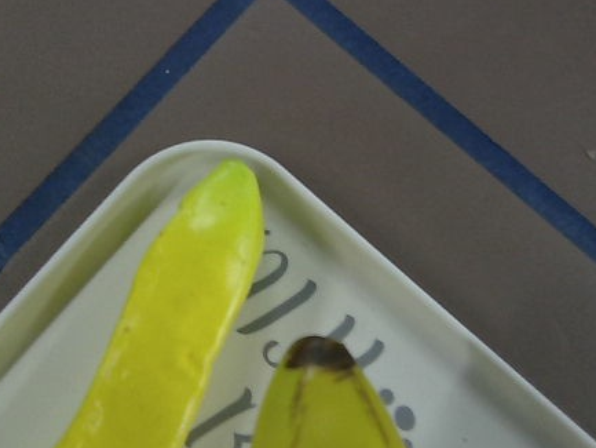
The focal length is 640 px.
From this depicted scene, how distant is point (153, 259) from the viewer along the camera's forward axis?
0.583 ft

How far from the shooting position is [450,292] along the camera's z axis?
0.213m

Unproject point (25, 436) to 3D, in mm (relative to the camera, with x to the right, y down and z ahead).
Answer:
(-84, 65, 195)

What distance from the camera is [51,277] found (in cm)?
19.6

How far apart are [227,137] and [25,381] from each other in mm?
101

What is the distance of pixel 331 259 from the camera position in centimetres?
20.9

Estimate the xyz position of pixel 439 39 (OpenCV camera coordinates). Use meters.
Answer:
(0.049, -0.064, 0.225)

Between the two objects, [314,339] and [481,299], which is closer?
[314,339]

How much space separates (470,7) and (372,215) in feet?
0.272

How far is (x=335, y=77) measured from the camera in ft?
0.722

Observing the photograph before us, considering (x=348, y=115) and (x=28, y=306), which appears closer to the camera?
(x=28, y=306)

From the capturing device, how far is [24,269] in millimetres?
203

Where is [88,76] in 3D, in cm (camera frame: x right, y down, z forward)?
(-7.1, -5.0, 21.3)

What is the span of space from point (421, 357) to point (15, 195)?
14.2 centimetres

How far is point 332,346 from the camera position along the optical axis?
0.535 feet

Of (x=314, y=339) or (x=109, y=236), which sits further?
(x=109, y=236)

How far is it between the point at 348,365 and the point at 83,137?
0.121 m

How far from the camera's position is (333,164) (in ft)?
0.708

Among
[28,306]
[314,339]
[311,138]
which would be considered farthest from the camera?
[311,138]

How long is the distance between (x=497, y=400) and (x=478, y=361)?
1.4 cm

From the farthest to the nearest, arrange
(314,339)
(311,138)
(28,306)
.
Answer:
(311,138), (28,306), (314,339)

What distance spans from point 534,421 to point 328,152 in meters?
0.108

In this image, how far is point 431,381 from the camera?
0.681 feet
